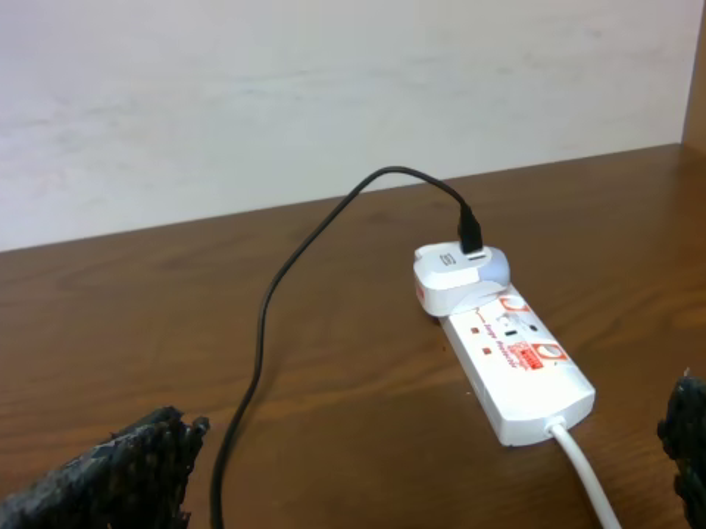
With respect to the gripper tips, the lateral displacement of the power strip at (536, 394) is 7.5 centimeters right.
Counting only the direction the gripper points, the power strip at (536, 394) is ahead of the jaw tips by 15.6 centimeters.
